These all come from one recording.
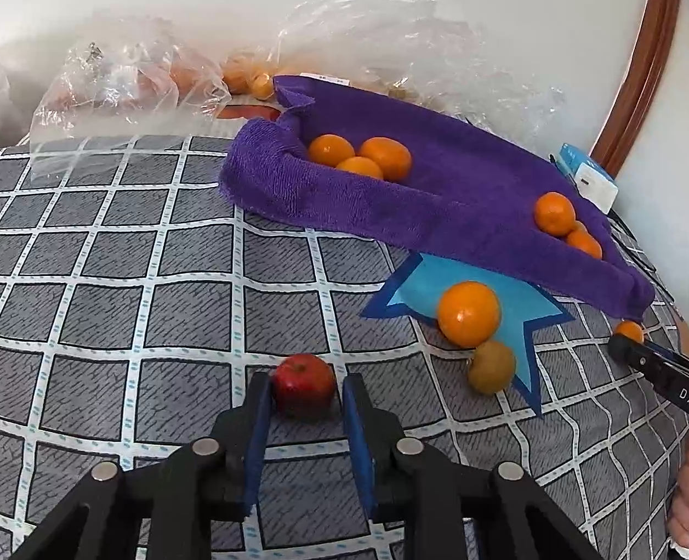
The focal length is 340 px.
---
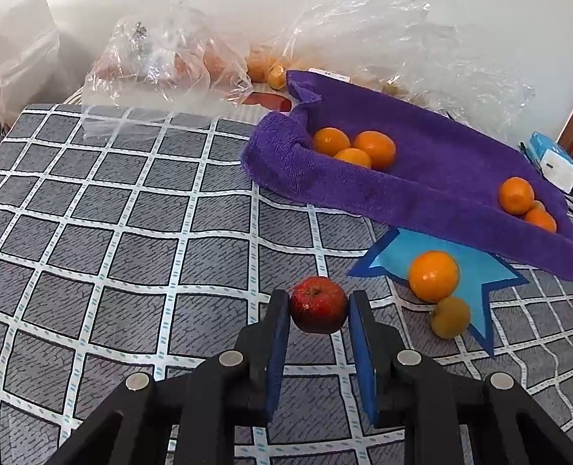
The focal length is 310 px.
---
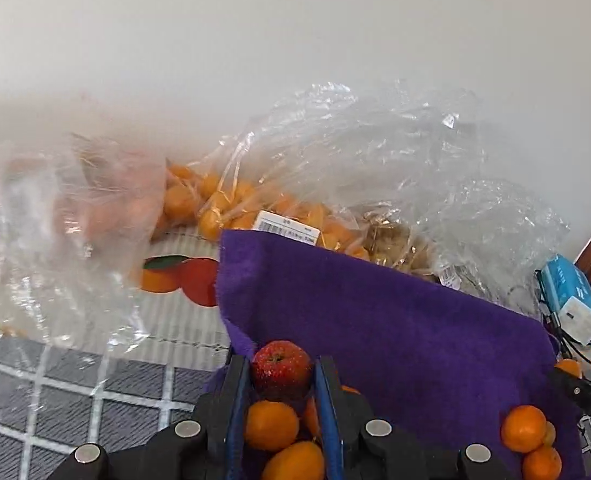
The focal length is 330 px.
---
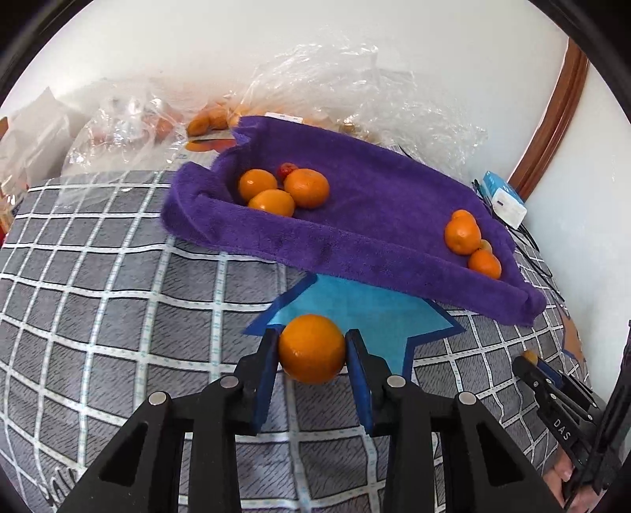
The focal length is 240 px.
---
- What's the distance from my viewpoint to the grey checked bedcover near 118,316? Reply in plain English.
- Maybe 0.113 m.
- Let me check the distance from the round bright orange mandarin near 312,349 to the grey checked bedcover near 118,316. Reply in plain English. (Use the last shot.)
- Straight line: 0.119 m.
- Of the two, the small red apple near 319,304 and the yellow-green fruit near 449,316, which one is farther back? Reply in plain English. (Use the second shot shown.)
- The yellow-green fruit lies farther out.
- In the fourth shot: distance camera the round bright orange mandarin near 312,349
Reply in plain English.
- It's 0.101 m away.
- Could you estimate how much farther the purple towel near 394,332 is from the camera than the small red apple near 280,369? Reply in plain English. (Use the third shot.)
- It's 0.162 m deeper.
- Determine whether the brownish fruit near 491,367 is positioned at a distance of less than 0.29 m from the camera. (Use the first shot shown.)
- Yep
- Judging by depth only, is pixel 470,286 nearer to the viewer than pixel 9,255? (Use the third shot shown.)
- Nope
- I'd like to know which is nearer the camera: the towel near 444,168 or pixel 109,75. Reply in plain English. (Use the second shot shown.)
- Pixel 109,75 is the nearer one.
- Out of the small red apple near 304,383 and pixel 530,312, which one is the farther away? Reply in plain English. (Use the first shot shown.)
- I think pixel 530,312.
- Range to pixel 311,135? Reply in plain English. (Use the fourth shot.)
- About 0.273 m.
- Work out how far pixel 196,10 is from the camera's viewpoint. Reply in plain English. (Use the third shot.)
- Looks like 0.258 m.
